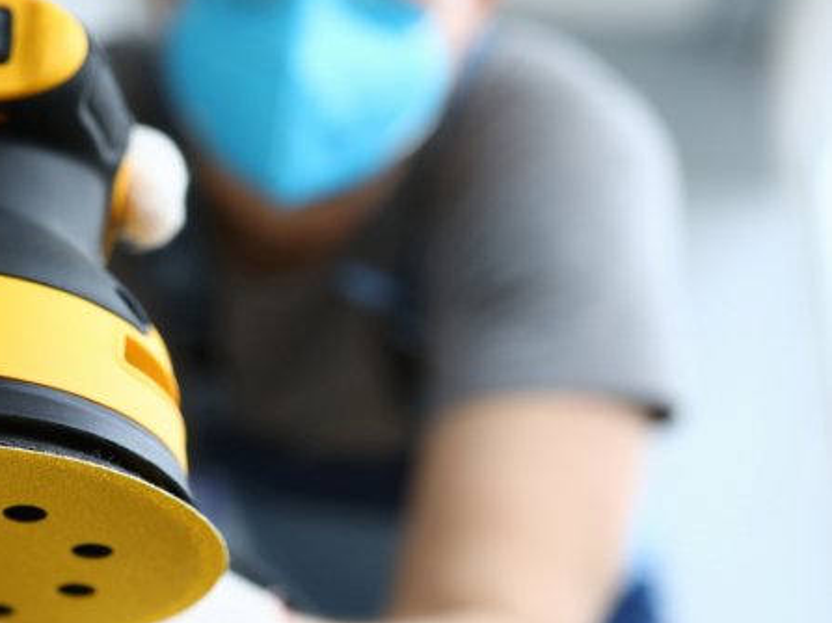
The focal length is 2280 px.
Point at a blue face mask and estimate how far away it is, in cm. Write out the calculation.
Pixel: (306, 73)
Edge pixels: (164, 51), (443, 99)
Span in the image = √((443 − 164)² + (99 − 51)²) = 283 px
Physical span ≈ 12.8 cm
Depth = focal length × physical span ÷ span in the image = 2280 × 12.8 ÷ 283 = 103.1 cm
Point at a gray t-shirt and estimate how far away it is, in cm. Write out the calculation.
Pixel: (442, 270)
Edge pixels: (179, 365), (676, 181)
Span in the image = √((676 − 179)² + (365 − 181)²) = 530 px
Physical span ≈ 26.1 cm
Depth = focal length × physical span ÷ span in the image = 2280 × 26.1 ÷ 530 = 112.3 cm
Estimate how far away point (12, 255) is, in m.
0.596
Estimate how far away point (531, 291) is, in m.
1.013
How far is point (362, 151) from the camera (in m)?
1.060
